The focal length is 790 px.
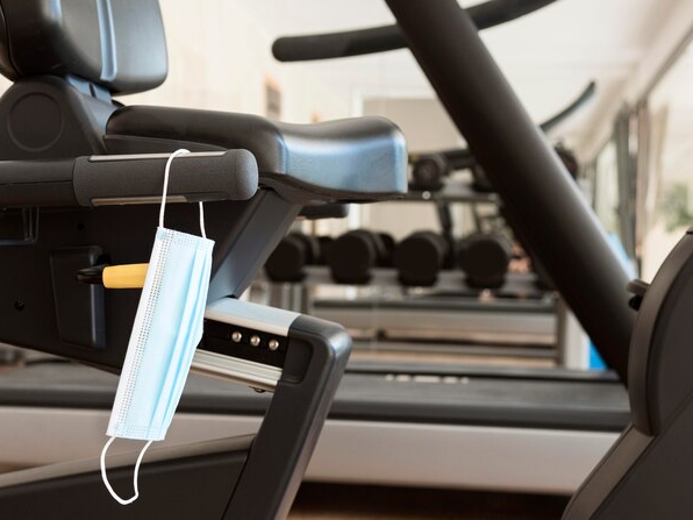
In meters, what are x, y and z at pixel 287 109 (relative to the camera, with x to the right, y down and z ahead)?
(-0.32, -0.82, 4.29)

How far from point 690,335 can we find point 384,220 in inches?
140

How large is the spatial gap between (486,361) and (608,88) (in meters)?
1.83

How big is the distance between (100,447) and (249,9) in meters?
2.78

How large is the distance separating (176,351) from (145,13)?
20.5 inches

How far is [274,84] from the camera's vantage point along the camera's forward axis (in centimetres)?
432

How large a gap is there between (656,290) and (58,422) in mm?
1276

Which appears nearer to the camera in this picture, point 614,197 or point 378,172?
point 378,172

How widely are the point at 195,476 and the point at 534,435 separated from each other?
0.86 meters

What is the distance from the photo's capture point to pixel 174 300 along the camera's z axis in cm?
68

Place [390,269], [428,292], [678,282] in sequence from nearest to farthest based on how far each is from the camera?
[678,282] → [390,269] → [428,292]

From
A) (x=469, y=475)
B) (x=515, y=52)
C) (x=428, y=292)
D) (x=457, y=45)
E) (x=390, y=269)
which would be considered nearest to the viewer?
(x=457, y=45)

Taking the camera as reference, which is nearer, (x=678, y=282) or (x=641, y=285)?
(x=678, y=282)

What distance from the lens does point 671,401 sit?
786mm

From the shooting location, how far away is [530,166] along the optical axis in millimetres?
1208

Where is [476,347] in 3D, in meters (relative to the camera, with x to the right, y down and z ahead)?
(0.78, 0.52, 4.72)

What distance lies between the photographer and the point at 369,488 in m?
1.83

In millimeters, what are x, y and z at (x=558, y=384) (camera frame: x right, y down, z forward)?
(537, 315, 1989)

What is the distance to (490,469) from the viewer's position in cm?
153

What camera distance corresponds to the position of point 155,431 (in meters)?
0.68

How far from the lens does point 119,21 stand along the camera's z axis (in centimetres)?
95

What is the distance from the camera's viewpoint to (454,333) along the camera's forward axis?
202 inches

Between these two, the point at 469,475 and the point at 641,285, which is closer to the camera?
the point at 641,285
